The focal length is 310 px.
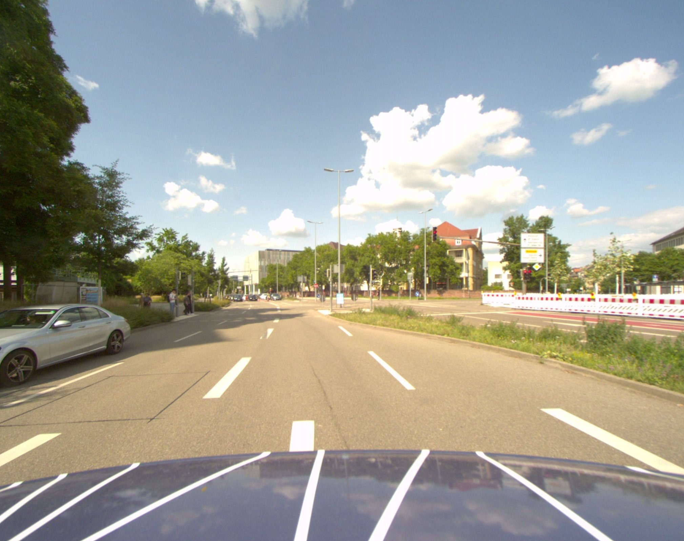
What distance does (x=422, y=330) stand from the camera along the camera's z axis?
1180 centimetres

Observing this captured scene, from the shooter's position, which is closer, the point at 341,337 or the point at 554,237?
the point at 341,337

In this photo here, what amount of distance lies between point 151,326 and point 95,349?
8290mm

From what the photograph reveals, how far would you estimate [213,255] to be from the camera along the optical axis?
30.7 metres

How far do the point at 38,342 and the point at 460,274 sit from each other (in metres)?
85.0

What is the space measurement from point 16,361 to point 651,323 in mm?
21554

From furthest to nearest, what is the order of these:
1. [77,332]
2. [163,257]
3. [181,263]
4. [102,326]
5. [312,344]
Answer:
[181,263], [163,257], [312,344], [102,326], [77,332]

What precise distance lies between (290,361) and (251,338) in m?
4.63

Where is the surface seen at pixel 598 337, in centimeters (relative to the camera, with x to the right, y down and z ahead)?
(545, 145, 690)

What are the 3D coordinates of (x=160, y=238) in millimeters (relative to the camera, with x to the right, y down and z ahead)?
(-37254, -6445, 61442)

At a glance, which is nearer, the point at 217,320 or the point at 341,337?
the point at 341,337

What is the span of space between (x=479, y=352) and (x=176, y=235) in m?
70.0

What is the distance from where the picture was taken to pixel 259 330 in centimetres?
1342

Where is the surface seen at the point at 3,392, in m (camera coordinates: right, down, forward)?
(-5.87, 2.10, 4.81)

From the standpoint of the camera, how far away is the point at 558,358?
20.7ft

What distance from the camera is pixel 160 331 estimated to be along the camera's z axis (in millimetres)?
13699

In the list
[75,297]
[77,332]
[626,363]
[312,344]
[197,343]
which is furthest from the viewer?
[75,297]

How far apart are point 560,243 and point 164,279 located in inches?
3426

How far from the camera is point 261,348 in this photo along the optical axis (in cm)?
921

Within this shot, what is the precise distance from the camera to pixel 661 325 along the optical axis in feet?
44.3

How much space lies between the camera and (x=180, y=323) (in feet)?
56.4

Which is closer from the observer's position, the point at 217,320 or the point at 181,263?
the point at 217,320

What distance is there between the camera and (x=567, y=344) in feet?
25.4
